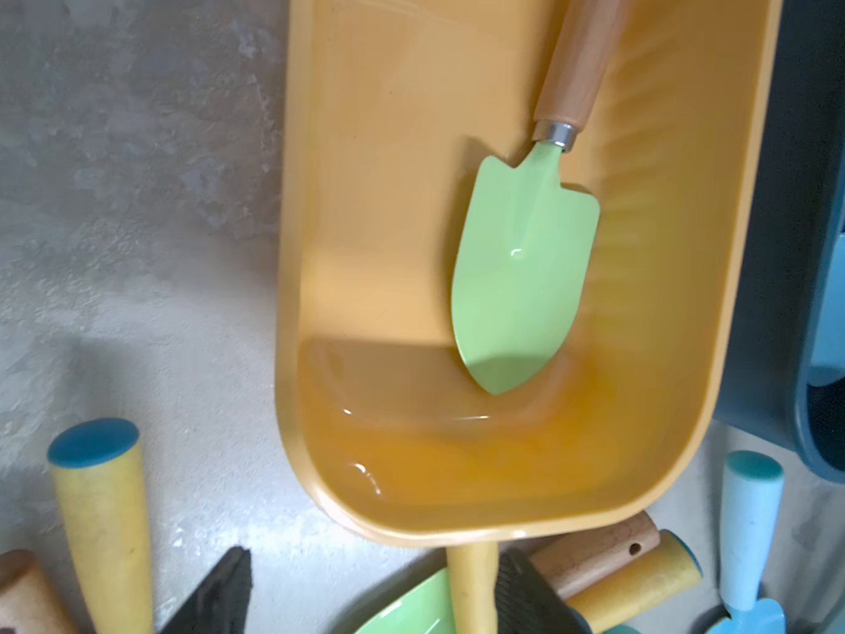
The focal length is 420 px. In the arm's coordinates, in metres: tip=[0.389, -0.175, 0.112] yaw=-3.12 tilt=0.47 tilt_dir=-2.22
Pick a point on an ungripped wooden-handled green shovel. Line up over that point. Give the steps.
Ungripped wooden-handled green shovel: at (528, 233)
Going straight down, the gripper lands at: (359, 511)
Gap right in the picture ≈ 0.090 m
Gap up in the picture ≈ 0.083 m
Picture right, in the arm's axes = (cos(yaw), sin(yaw)) = (cos(-3.12), sin(-3.12)) = (-1.000, -0.022)
Picture up, in the arm's axes = (-sin(yaw), cos(yaw)) = (0.022, -1.000)
Move = gap right * picture right + gap up * picture up = 0.090 * (-1.000, -0.022) + 0.083 * (0.022, -1.000) = (-0.088, -0.085) m
Target = tip + move = (0.389, -0.175) + (-0.088, -0.085) = (0.301, -0.260) m
Distance to move = sqrt((-0.088)^2 + (-0.085)^2) = 0.122 m
Lined up before the move (within 0.02 m)? 0.122 >= 0.02, so no
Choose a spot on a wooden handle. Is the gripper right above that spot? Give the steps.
Wooden handle: at (8, 613)
Going straight down, the gripper lands at: (359, 511)
Gap right in the picture ≈ -0.105 m
Gap up in the picture ≈ -0.036 m
Picture right, in the arm's axes = (cos(yaw), sin(yaw)) = (cos(-3.12), sin(-3.12)) = (-1.000, -0.022)
Picture up, in the arm's axes = (-sin(yaw), cos(yaw)) = (0.022, -1.000)
Move = gap right * picture right + gap up * picture up = -0.105 * (-1.000, -0.022) + (-0.036) * (0.022, -1.000) = (0.104, 0.038) m
Target = tip + move = (0.389, -0.175) + (0.104, 0.038) = (0.493, -0.137) m
Distance to move = sqrt(0.104^2 + 0.038^2) = 0.111 m
Lined up (within 0.02 m)? 0.111 >= 0.02, so no
